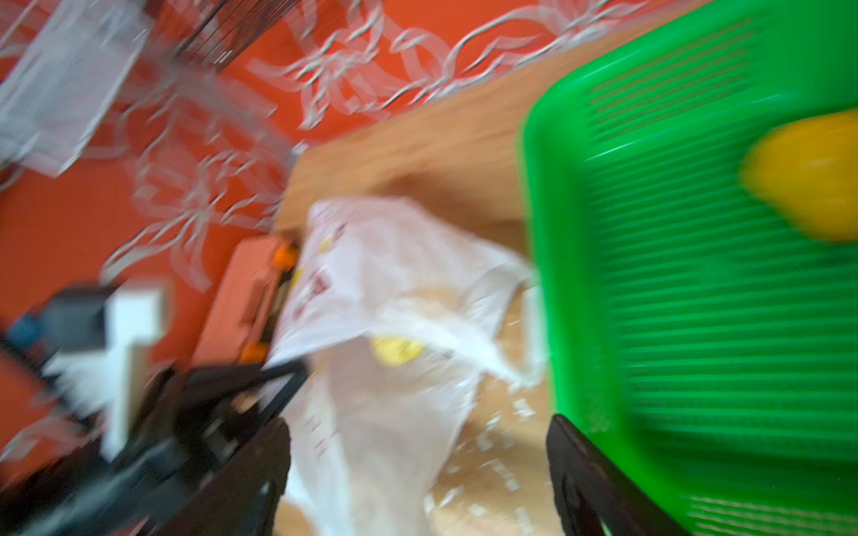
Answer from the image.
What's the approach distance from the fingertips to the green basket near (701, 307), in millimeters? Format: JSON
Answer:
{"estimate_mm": 154}
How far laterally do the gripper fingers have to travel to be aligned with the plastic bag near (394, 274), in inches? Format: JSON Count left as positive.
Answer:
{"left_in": 1.0}
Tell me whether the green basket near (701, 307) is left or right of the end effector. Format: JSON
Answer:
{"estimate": "right"}
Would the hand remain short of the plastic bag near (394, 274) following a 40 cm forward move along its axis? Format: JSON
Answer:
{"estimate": false}
